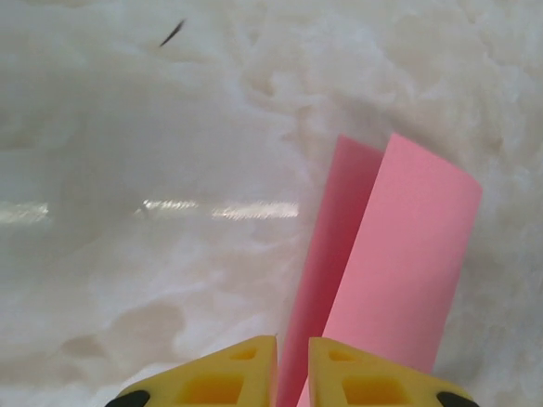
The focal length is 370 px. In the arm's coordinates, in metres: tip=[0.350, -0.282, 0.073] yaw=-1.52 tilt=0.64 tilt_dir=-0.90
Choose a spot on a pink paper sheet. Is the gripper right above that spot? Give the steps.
Pink paper sheet: at (355, 162)
Spot straight below the gripper: (215, 294)
Error right in the picture ≈ 0.067 m
Error up in the picture ≈ 0.054 m
Picture right, in the arm's axes = (cos(yaw), sin(yaw)) = (cos(-1.52), sin(-1.52)) = (0.051, -0.999)
Picture up, in the arm's axes = (-sin(yaw), cos(yaw)) = (0.999, 0.051)
Move = error right × picture right + error up × picture up = 0.067 × (0.051, -0.999) + 0.054 × (0.999, 0.051) = (0.057, -0.064) m
Goal = tip + move = (0.350, -0.282) + (0.057, -0.064) = (0.407, -0.346) m
Distance to move = √(0.057² + (-0.064)²) = 0.086 m
Lined up (within 0.02 m)? 0.086 ≥ 0.02, so no
